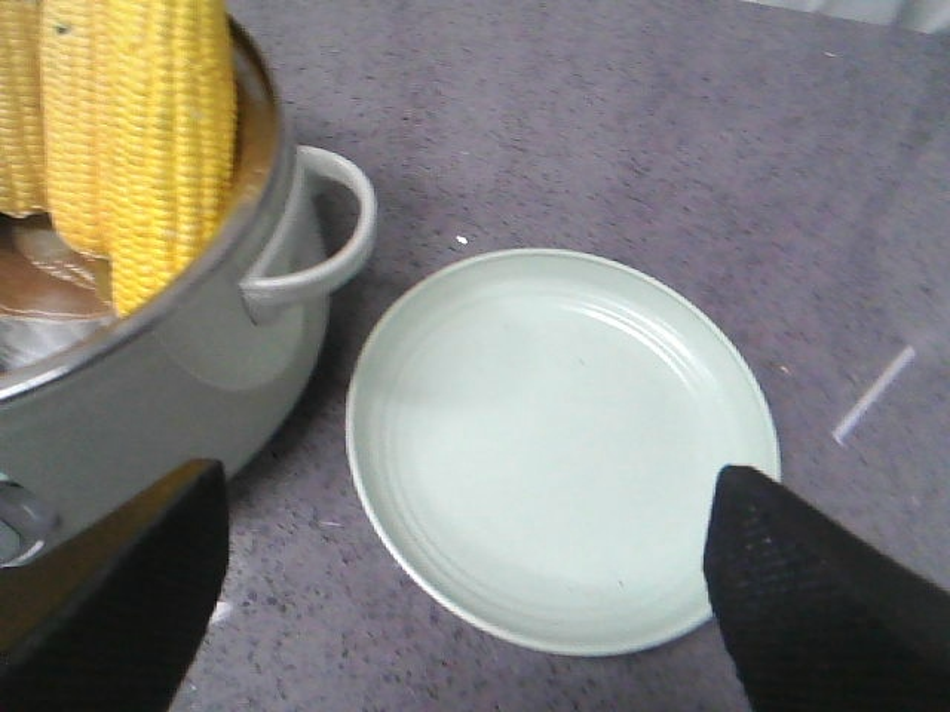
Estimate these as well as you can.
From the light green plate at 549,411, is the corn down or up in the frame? up
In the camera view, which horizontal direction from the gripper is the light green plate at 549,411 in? right
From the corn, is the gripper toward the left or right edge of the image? right
